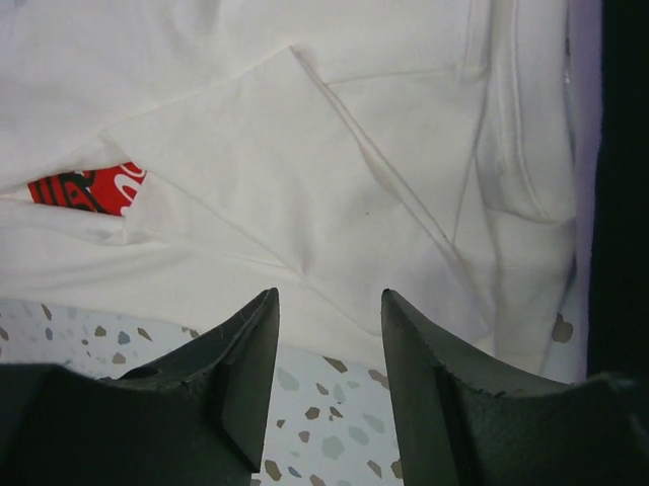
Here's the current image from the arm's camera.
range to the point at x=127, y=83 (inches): 10.9
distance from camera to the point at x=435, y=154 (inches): 7.8
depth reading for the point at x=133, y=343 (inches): 13.8
